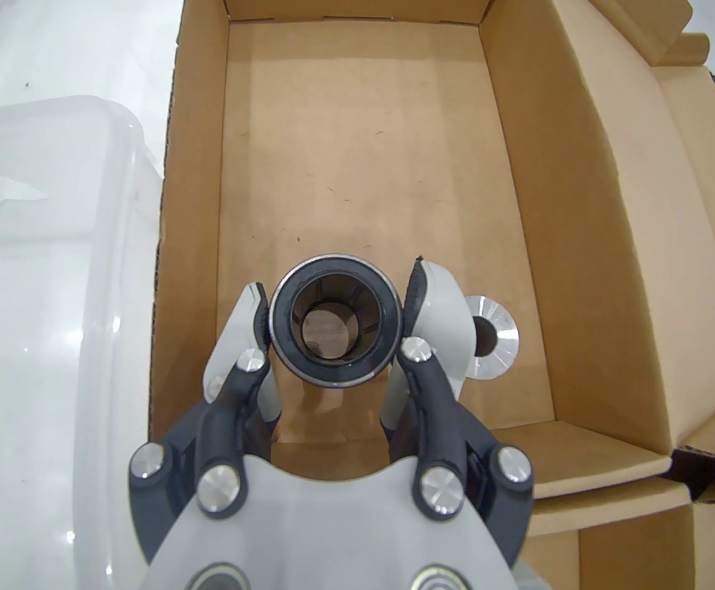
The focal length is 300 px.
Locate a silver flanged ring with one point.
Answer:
(492,337)

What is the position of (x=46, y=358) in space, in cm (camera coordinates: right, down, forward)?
(-18.9, 3.9, 16.4)

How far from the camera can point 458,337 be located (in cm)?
10.0

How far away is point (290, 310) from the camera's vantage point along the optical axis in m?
0.108

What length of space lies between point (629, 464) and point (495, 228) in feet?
0.469

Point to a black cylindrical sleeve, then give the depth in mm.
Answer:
[334, 267], 113 mm

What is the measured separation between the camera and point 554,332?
18.3 centimetres

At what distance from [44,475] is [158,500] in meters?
0.179

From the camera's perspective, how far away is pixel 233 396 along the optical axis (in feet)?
0.256

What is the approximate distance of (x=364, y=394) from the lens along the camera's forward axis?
17.6cm

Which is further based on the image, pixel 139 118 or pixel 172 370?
pixel 139 118

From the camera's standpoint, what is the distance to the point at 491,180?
0.207m

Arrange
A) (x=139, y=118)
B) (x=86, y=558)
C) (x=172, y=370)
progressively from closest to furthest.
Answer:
(x=86, y=558) < (x=172, y=370) < (x=139, y=118)

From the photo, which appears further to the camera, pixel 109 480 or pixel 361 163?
pixel 361 163

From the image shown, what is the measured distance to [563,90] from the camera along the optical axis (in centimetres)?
16.3

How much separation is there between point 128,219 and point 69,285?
139 millimetres

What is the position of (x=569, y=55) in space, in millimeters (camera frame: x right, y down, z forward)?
(121, -136, 156)

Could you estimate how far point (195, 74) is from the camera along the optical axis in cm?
15.0

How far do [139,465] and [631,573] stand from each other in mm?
231
